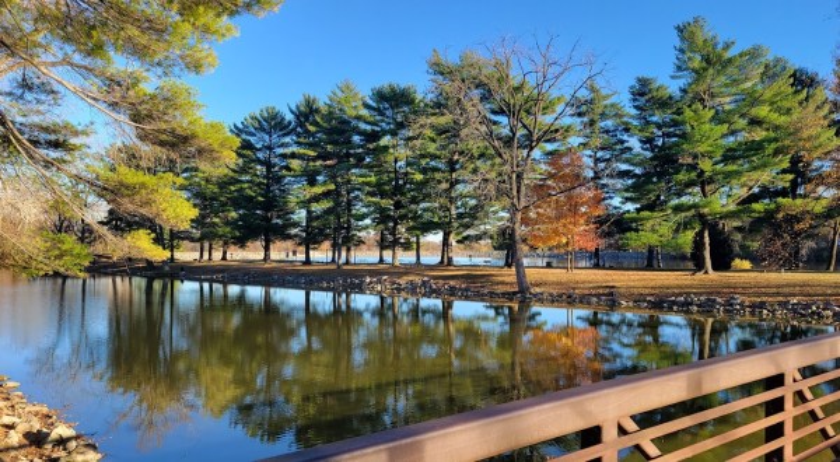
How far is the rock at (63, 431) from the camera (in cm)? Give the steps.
Edges: (46, 439), (76, 432)
Actual size ≈ 35.9 cm
Size in pixels = √((76 - 46)² + (439 - 432)²) = 31 px
Focal length ≈ 560 px
Depth = focal length · actual size / size in pixels = 560 · 35.9 / 31 = 648.5 cm
